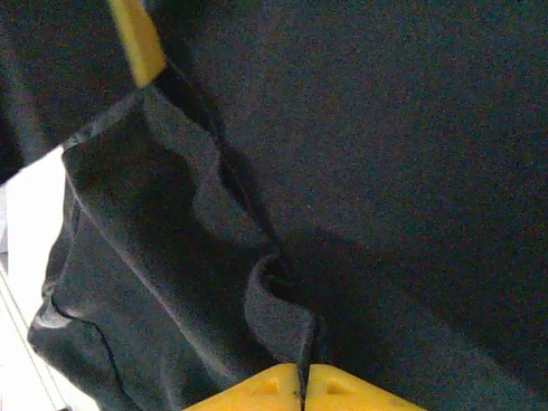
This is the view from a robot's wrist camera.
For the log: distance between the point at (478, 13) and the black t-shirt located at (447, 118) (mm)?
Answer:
Just about 22 mm.
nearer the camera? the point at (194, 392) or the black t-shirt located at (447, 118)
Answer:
The black t-shirt located at (447, 118) is nearer.
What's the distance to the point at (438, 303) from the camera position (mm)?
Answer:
I'd estimate 102 mm.
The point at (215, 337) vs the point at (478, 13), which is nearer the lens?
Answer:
The point at (478, 13), it seems.
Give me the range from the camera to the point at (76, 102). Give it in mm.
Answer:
I'd estimate 118 mm.
